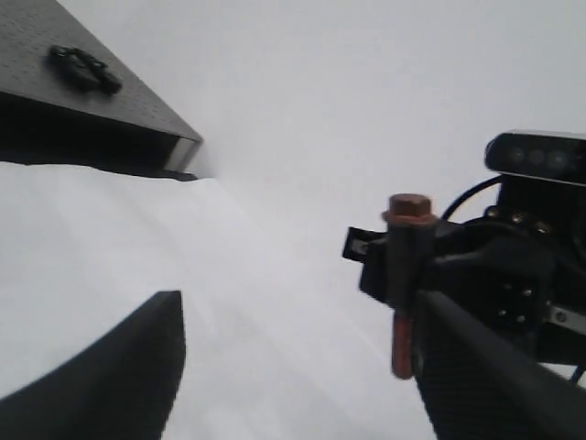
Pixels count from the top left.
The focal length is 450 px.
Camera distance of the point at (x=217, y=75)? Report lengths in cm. approximately 86.7 cm
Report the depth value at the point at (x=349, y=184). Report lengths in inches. approximately 29.5 in
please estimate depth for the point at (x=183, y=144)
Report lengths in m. approximately 0.843 m
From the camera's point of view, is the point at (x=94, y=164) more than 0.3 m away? yes
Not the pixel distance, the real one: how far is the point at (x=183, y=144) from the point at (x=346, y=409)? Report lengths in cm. approximately 53.8 cm
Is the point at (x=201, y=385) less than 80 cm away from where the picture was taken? yes
